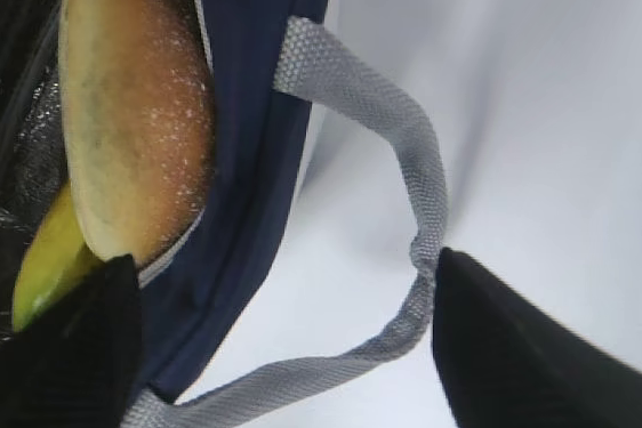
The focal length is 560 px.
### Which one is the hand closer to, the bread at 134,116 or the banana at 54,258?
bread

